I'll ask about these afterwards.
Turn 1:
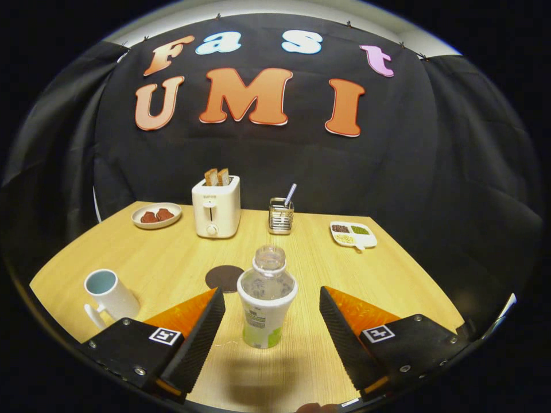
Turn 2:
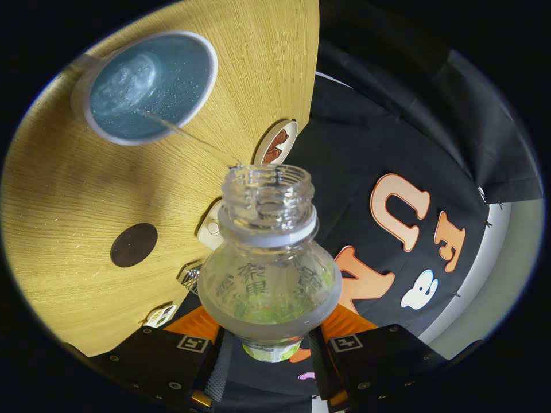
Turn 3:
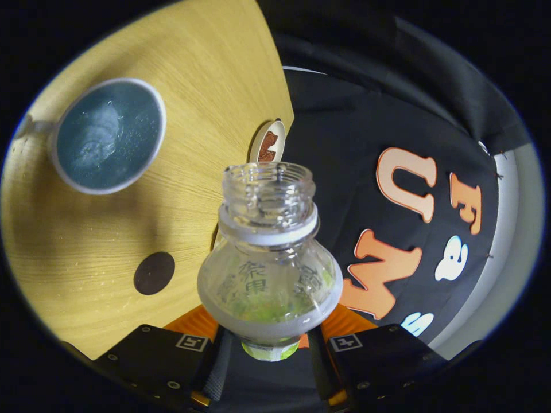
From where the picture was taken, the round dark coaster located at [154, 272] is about 24 centimeters away.
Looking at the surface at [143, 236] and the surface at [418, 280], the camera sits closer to the surface at [143, 236].
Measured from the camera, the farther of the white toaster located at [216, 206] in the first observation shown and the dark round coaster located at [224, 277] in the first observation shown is the white toaster.
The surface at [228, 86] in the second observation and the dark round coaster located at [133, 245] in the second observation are 30 centimeters apart.
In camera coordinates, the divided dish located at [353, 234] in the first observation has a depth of 55 centimeters.
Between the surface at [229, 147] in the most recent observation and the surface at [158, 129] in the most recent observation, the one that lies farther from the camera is the surface at [229, 147] in the most recent observation.
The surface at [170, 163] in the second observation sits 21 centimeters from the camera.
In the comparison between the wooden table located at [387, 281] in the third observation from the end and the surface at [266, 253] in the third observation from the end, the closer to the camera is the surface at [266, 253] in the third observation from the end.
